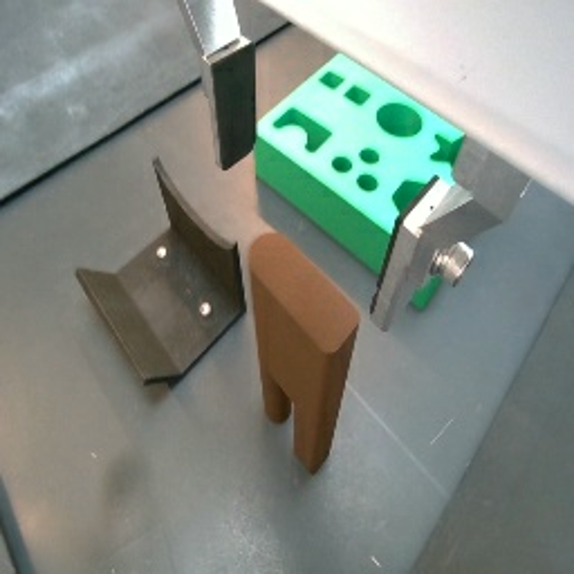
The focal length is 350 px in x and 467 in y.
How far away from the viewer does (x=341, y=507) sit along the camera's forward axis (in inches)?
10.43

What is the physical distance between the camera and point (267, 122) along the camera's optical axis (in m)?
0.40

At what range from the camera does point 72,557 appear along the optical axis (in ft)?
0.83

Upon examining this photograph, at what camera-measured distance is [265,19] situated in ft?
1.90

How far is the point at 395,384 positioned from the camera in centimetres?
30.9

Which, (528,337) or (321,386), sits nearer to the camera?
(321,386)

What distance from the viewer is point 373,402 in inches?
11.87

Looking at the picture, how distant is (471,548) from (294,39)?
57.4 cm

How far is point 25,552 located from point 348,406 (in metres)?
0.26

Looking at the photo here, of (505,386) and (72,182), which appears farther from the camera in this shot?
(72,182)

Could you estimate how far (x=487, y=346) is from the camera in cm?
32.3

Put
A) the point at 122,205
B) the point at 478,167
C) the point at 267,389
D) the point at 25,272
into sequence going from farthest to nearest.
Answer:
the point at 122,205 > the point at 25,272 > the point at 267,389 > the point at 478,167

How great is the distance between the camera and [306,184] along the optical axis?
1.218ft

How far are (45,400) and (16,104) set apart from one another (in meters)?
0.29

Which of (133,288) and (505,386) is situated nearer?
(505,386)

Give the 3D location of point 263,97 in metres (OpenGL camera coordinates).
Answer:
(-0.024, 0.208, -0.507)

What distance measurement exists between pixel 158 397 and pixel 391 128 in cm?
35.1

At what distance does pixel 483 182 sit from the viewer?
0.09 m

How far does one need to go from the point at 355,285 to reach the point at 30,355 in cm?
31.6

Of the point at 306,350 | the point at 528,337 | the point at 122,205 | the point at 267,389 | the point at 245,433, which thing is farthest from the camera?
the point at 122,205

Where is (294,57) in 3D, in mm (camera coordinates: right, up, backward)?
(23, 277, -556)

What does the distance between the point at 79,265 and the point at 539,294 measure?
47.5 cm

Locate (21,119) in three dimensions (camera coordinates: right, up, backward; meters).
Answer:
(-0.315, 0.154, -0.423)
